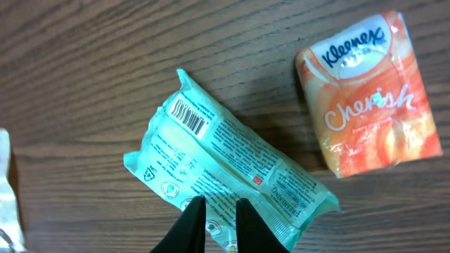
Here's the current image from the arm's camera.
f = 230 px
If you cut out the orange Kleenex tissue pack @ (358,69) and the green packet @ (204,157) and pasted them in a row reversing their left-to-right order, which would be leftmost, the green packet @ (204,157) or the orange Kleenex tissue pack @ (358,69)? the orange Kleenex tissue pack
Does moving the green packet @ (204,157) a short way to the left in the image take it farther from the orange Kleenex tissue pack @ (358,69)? yes
